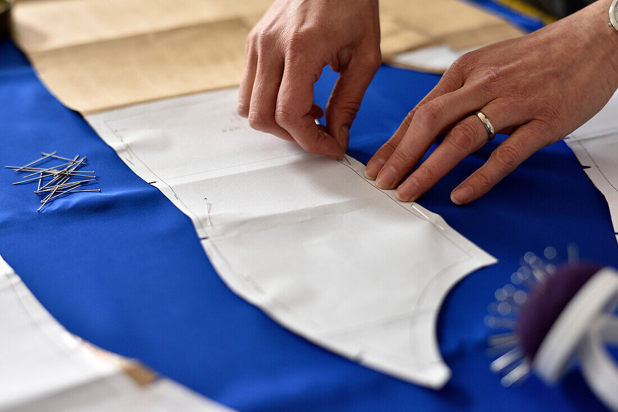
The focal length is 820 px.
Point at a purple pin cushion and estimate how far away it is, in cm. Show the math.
Position in the image: (550, 303)
Edge pixels: (520, 344), (581, 263)
Apparent size = sqrt((581 - 520)^2 + (344 - 263)^2) = 101 px
Actual size ≈ 5.4 cm
Distance from the camera = focal length * actual size / apparent size = 820 * 5.4 / 101 = 43.8 cm
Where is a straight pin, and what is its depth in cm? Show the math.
Position in the image: (36, 161)
Edge pixels: (14, 171), (55, 152)
Apparent size = sqrt((55 - 14)^2 + (171 - 152)^2) = 45 px
Actual size ≈ 3.5 cm
Distance from the camera = focal length * actual size / apparent size = 820 * 3.5 / 45 = 63.8 cm
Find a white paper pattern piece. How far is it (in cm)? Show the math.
Position in the image: (300, 231)
Edge pixels: (112, 111), (449, 370)
Apparent size = sqrt((449 - 112)^2 + (370 - 111)^2) = 425 px
Actual size ≈ 28.4 cm
Distance from the camera = focal length * actual size / apparent size = 820 * 28.4 / 425 = 54.8 cm
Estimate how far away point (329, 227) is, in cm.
55.4
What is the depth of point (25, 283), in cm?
51.8
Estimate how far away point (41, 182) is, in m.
0.606
